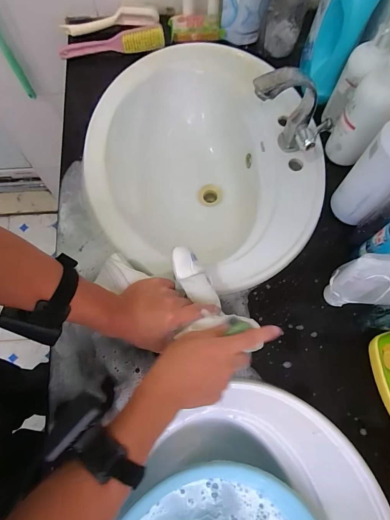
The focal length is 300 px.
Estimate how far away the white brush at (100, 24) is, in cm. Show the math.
Edge pixels: (61, 27), (159, 14)
Real size across the view ≈ 21.8 cm
Size in pixels = √((159 - 61)² + (27 - 14)²) = 99 px
Distance = focal length × real size / size in pixels = 300 × 21.8 / 99 = 66.1 cm
